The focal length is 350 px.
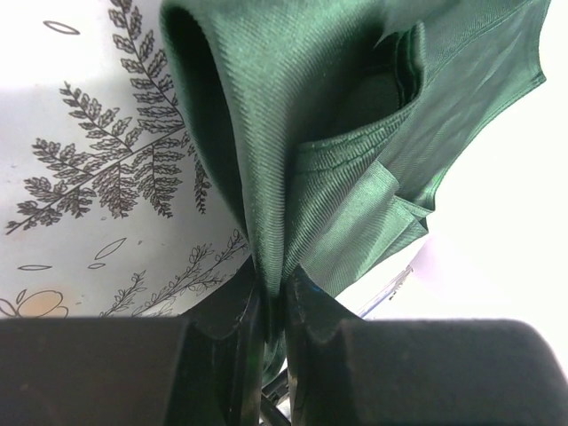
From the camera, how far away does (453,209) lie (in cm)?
56.0

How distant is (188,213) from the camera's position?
10.9cm

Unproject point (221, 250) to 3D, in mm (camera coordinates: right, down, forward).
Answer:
(-22, 14, 137)

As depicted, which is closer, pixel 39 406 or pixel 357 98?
pixel 39 406

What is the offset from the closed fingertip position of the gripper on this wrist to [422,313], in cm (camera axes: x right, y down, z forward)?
(28.2, 17.1, 52.0)

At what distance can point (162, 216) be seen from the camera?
10.2 centimetres

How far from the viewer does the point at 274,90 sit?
0.077 m

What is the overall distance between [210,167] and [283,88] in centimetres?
2.9

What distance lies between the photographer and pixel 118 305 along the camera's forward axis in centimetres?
11.3

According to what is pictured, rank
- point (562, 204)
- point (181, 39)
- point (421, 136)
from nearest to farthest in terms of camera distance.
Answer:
point (181, 39), point (421, 136), point (562, 204)

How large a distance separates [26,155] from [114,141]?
17mm

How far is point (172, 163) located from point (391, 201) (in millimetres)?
190

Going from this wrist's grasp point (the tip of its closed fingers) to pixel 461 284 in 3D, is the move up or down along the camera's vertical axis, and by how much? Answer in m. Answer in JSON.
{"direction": "down", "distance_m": 0.099}

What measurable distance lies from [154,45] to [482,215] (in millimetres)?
576

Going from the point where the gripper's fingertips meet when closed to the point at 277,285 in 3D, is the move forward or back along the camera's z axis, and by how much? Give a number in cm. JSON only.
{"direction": "back", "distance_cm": 3.9}

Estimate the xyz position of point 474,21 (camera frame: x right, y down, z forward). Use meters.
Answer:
(0.091, -0.090, 0.159)

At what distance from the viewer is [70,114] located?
2.63 inches

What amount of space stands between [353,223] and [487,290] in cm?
48.1

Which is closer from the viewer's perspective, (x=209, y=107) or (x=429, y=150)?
(x=209, y=107)

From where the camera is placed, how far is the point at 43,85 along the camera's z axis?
0.061 meters

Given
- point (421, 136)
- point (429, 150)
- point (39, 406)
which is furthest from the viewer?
point (429, 150)

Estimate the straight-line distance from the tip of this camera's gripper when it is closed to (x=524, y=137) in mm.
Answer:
466

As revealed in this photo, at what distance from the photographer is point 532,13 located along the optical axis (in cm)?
20.8

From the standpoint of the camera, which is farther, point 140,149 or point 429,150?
point 429,150

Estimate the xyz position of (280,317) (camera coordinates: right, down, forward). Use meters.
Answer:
(0.001, 0.034, 0.118)

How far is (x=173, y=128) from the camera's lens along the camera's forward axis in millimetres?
86

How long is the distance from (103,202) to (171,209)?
0.021 m
